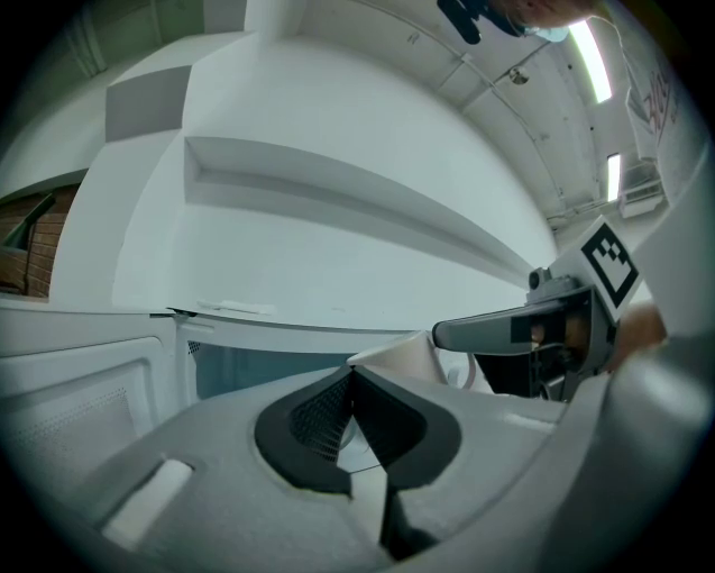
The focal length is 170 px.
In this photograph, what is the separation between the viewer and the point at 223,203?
0.46 metres

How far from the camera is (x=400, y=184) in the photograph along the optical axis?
542 mm

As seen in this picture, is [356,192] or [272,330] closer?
[272,330]

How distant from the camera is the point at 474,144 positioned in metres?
0.95

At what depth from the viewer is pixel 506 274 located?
1.12 meters

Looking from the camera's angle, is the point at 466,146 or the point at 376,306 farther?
the point at 466,146

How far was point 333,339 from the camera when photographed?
8.22 inches

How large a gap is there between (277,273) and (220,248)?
21.0 cm

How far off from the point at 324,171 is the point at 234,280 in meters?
0.47

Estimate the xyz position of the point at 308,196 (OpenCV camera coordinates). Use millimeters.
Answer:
(-185, -340, 576)

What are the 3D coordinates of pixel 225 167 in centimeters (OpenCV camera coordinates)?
(-48.5, -43.4, 44.5)

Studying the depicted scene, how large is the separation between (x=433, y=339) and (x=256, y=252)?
1.817ft

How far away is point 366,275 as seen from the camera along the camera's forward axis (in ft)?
2.08

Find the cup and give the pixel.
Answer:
(409, 360)

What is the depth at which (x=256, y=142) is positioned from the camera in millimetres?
362

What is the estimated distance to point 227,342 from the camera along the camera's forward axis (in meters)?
0.16

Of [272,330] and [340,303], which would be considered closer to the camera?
[272,330]

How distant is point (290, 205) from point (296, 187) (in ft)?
0.28
